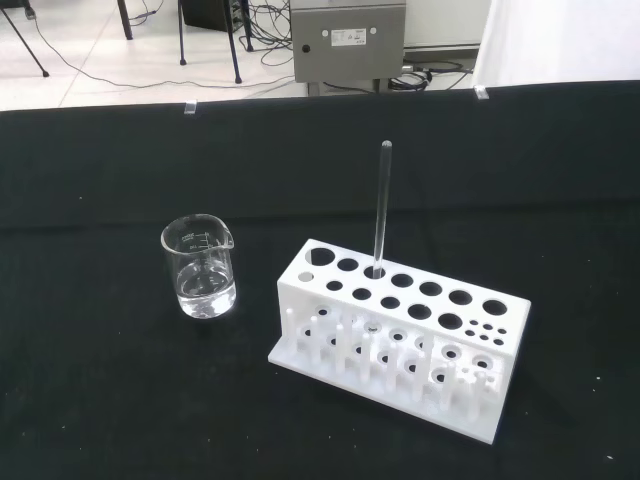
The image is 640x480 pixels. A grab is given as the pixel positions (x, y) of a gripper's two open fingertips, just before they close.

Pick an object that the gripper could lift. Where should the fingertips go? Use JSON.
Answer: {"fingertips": [[156, 261], [240, 244]]}

